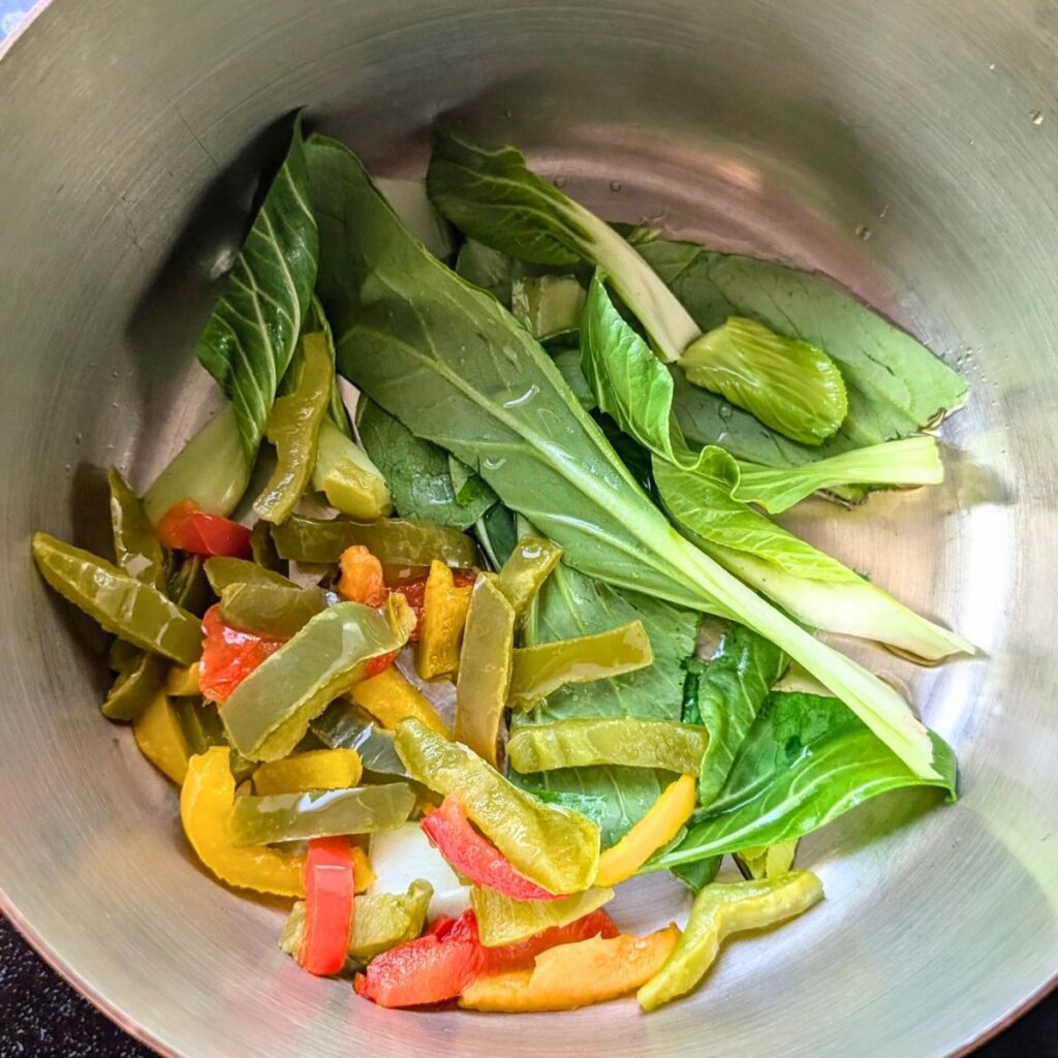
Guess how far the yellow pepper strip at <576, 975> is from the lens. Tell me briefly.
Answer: Looking through the camera, the yellow pepper strip at <576, 975> is about 29.9cm away.
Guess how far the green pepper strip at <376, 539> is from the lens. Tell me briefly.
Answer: Looking through the camera, the green pepper strip at <376, 539> is about 32.1cm away.
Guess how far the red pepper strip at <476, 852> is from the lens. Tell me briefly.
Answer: Looking through the camera, the red pepper strip at <476, 852> is about 29.5cm away.
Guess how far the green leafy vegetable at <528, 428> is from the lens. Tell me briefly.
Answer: Looking through the camera, the green leafy vegetable at <528, 428> is about 32.1cm away.
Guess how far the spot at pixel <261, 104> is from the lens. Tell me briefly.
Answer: Looking through the camera, the spot at pixel <261, 104> is about 31.7cm away.
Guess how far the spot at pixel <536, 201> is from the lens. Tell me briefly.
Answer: Looking through the camera, the spot at pixel <536, 201> is about 33.2cm away.
